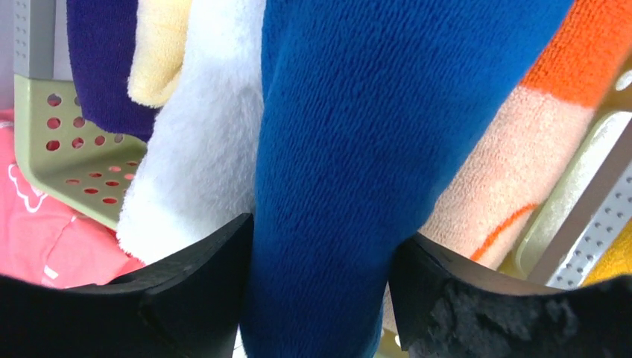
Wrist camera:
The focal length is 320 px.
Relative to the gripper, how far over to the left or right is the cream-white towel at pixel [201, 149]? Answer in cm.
Should be 5.0 centimetres left.

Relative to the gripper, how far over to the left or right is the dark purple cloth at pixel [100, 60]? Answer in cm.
Should be 11.8 centimetres left.

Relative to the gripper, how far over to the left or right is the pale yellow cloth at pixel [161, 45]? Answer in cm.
Should be 7.3 centimetres left.

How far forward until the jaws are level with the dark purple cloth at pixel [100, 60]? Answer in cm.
Approx. 7.9 centimetres.

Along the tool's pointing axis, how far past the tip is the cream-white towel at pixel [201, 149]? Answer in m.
0.018 metres forward.

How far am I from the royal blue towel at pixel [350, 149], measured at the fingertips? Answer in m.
Something like 0.065 metres.

